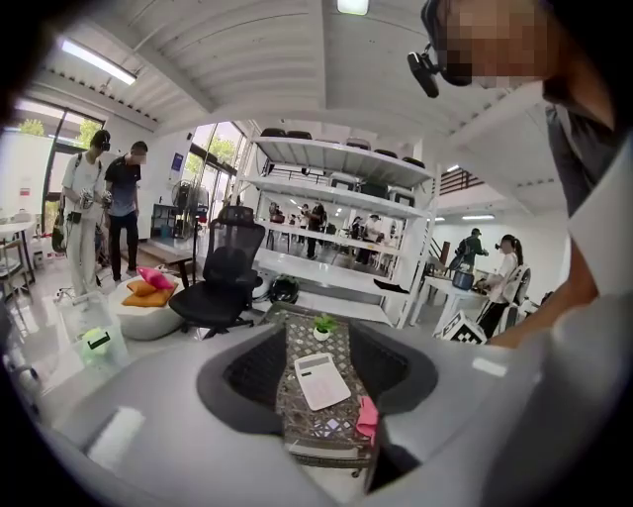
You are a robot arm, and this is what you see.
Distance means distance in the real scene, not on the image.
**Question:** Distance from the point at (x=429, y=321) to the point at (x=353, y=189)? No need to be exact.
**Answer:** About 2.4 meters.

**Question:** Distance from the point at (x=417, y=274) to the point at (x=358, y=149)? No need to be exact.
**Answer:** About 1.3 meters.

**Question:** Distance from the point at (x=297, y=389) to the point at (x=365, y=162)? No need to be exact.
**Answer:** About 1.8 meters.

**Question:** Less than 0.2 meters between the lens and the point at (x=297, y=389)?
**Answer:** no

